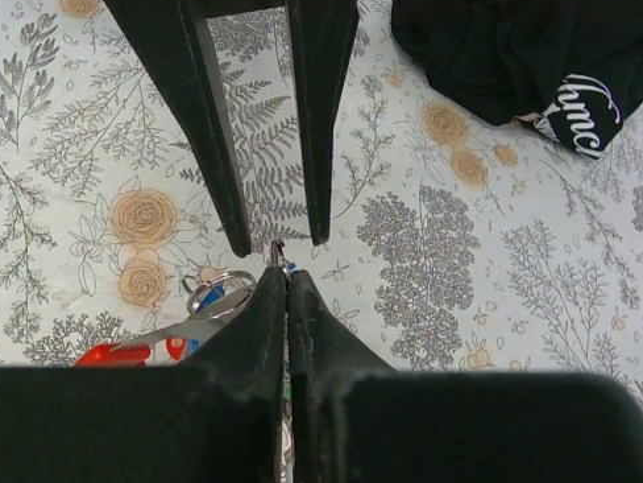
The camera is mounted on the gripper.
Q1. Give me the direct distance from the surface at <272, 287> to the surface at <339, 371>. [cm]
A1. Approximately 5.2cm

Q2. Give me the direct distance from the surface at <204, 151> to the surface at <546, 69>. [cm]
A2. Approximately 32.2cm

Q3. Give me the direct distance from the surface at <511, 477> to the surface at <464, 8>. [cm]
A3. Approximately 43.1cm

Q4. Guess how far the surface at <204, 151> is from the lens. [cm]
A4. Approximately 12.7cm

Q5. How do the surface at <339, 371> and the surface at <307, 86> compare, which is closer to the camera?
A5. The surface at <339, 371>

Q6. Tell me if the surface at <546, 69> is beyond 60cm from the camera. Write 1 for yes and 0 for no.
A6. 0

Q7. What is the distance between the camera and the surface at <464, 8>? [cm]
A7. Approximately 40.2cm

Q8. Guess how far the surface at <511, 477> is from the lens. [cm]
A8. Approximately 3.2cm

